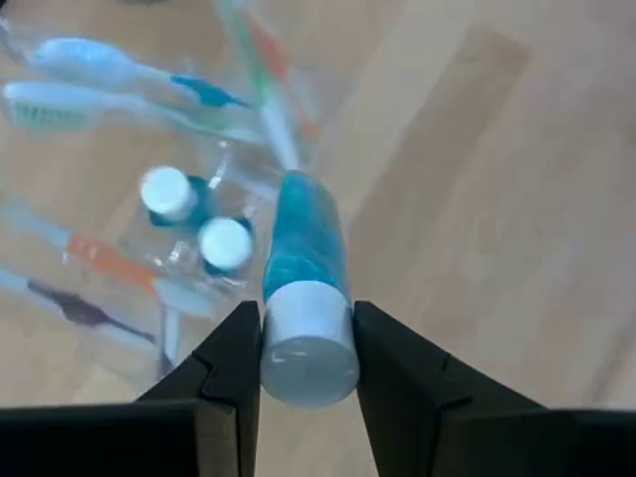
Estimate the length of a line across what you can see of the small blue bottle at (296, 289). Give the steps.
True span ~ 2.1 cm
Edges: (264, 289), (347, 289)
Apparent span = 347 - 264 = 83 px
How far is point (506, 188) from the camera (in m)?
0.287
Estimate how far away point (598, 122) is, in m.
0.291
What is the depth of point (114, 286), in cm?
28.6
